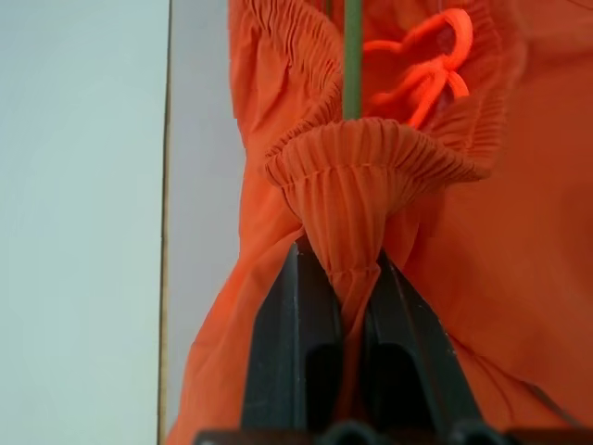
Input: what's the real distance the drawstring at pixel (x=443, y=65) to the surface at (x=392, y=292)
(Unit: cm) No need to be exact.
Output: roughly 8 cm
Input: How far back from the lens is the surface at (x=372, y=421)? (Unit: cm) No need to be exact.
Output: It's 6 cm away.
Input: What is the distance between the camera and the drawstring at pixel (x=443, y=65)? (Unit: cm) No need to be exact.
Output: 11 cm.
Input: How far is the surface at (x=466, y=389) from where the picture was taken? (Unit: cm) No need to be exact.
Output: 6 cm.
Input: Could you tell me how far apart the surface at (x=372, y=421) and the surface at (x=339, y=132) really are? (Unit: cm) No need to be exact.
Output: My estimate is 5 cm.
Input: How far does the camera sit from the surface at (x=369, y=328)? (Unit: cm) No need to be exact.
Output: The surface at (x=369, y=328) sits about 6 cm away.
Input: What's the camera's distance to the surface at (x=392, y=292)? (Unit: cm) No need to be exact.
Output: It's 7 cm away.
